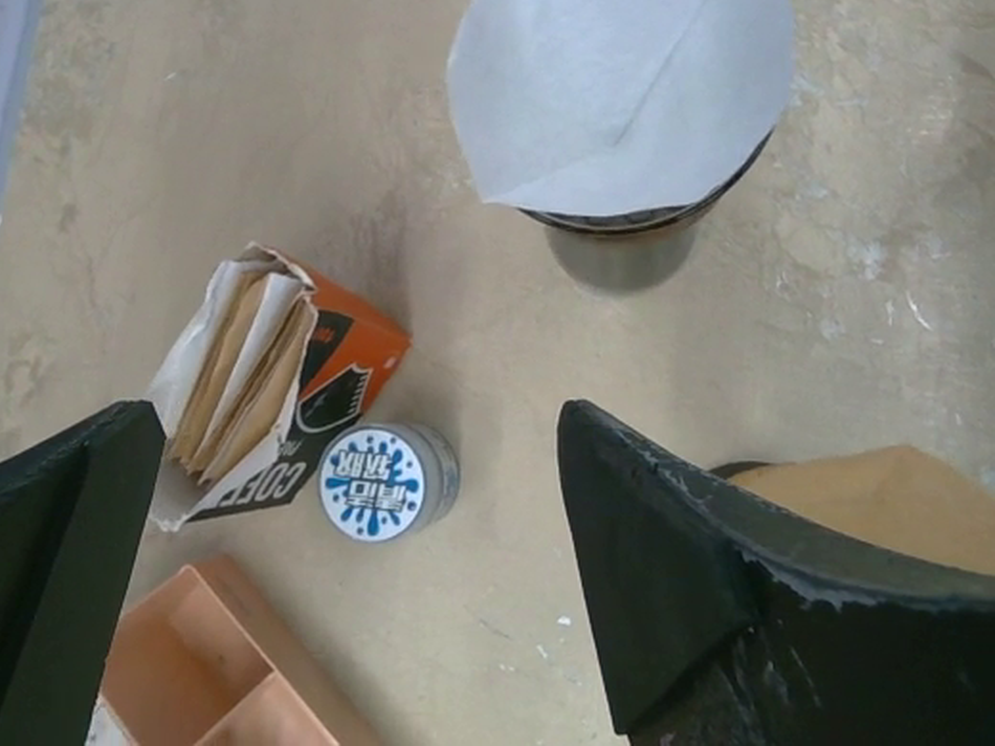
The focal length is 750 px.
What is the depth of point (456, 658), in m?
0.436
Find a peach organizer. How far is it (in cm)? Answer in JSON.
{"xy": [221, 670], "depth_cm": 47.5}
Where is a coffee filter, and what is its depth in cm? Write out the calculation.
Location: (613, 58)
Endpoints: (449, 61), (793, 74)
Span in the image = sqrt((793 - 449)**2 + (74 - 61)**2) = 344 px
Actual span ~ 10.7 cm
Distance = focal length * actual span / span in the image = 750 * 10.7 / 344 = 23.3 cm
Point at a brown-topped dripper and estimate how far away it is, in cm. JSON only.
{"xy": [852, 488], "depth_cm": 20.9}
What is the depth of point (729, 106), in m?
0.223
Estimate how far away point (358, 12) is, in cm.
53.0
